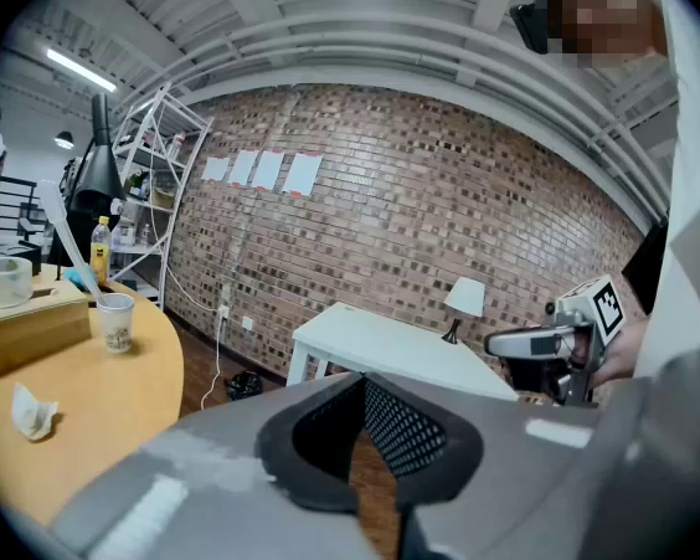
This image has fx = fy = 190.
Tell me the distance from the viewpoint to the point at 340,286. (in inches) around 46 inches
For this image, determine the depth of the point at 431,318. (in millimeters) around 1084 millimeters
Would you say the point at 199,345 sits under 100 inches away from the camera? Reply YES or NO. YES
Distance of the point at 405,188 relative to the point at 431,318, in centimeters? around 83 centimeters
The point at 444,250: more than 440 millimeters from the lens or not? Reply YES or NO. YES
